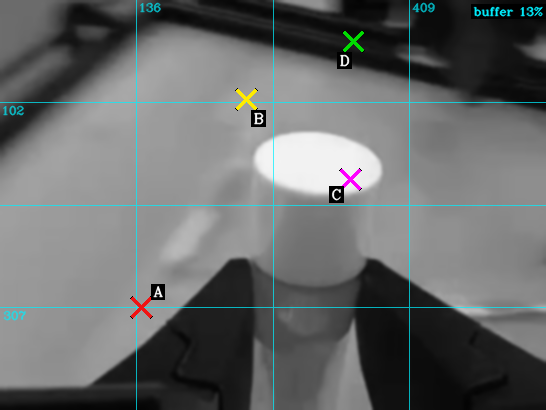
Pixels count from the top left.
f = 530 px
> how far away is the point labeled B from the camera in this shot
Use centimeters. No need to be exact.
The point labeled B is at a depth of 49 centimeters.
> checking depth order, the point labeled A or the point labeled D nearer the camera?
Between the point labeled A and the point labeled D, the one closer to the camera is the point labeled A.
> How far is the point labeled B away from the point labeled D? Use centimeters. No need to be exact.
Taking depth into account, the point labeled B and the point labeled D are 15 centimeters apart.
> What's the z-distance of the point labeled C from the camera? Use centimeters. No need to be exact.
The camera's distance to the point labeled C comes out to 8 centimeters.
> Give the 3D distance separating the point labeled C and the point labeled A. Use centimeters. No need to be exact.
Taking depth into account, the point labeled C and the point labeled A are 27 centimeters apart.
